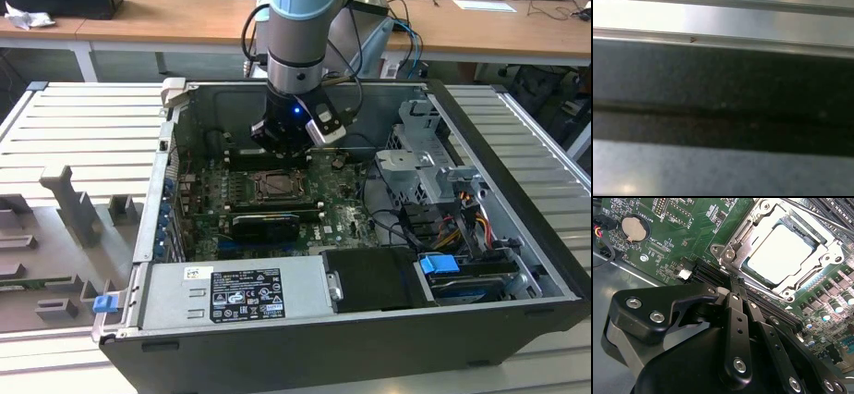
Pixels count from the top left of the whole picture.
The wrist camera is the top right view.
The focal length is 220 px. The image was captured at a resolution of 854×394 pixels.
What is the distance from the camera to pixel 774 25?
215mm

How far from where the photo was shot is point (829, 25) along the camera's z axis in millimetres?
220

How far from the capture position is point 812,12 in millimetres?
221

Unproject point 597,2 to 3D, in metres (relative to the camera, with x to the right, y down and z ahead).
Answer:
(-0.123, -0.093, 0.202)

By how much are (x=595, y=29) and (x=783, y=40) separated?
0.181 meters

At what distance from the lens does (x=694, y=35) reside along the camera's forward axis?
0.684 ft

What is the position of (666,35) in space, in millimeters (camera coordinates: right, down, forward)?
(-55, -60, 206)

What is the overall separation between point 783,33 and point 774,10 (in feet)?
0.084

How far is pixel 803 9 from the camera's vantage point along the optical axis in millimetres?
220

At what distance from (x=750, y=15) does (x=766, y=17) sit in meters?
0.016

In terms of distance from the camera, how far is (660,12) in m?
0.207

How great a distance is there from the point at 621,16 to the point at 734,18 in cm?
10.9

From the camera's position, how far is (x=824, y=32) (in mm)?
218

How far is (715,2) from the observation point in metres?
0.214
